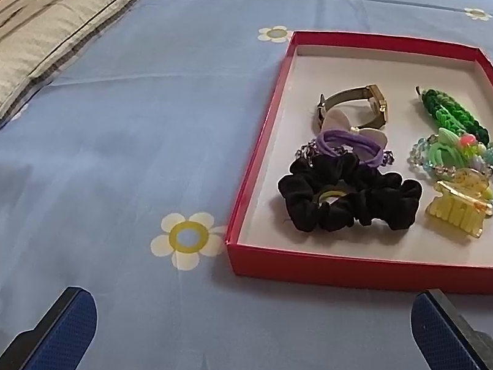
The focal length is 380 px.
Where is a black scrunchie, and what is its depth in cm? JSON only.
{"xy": [361, 193], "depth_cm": 21.6}
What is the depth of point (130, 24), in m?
0.514
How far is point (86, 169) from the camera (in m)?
0.291
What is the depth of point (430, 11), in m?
0.464
